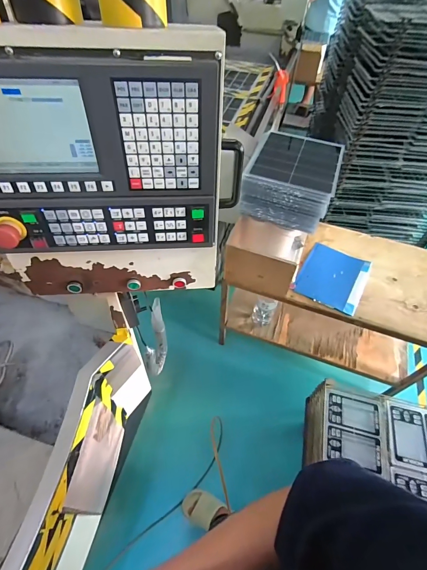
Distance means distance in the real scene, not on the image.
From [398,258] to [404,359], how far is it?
1.521ft

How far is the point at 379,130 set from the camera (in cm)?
142.8

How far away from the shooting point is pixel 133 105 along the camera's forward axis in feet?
1.309

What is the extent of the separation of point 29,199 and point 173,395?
1.203m

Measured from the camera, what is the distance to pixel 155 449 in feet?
4.619

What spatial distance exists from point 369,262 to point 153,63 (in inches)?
45.34

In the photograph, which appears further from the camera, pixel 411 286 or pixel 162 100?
pixel 411 286

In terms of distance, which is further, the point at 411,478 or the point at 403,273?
the point at 403,273

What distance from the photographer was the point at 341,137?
1.658 m

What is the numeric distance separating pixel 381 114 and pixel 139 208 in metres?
1.386

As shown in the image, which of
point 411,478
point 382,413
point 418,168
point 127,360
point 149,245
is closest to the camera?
point 149,245

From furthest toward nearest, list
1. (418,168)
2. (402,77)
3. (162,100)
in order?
(418,168)
(402,77)
(162,100)

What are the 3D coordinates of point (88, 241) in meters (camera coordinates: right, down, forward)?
(-0.225, -0.078, 0.537)

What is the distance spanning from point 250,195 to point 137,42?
2.205ft

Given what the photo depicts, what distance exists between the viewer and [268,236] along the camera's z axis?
1.143m

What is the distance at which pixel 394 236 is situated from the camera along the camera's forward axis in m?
1.907

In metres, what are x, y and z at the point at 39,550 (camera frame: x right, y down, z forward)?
(-0.269, 0.410, 0.460)

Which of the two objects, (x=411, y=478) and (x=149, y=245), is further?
(x=411, y=478)

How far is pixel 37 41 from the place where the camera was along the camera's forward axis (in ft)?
1.187

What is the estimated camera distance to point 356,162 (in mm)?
1517

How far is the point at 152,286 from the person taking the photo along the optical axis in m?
0.662

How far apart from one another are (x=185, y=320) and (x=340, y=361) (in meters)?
0.761

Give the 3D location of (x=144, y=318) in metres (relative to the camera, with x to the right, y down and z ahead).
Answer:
(-0.264, 0.128, 1.137)
